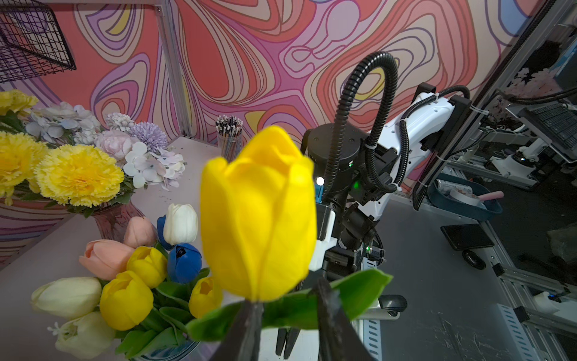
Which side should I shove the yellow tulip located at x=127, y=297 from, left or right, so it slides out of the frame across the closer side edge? right
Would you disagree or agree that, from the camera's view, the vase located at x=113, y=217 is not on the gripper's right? agree
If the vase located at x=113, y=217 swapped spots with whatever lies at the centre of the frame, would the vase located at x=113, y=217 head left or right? right
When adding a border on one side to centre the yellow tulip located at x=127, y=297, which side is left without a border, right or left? right
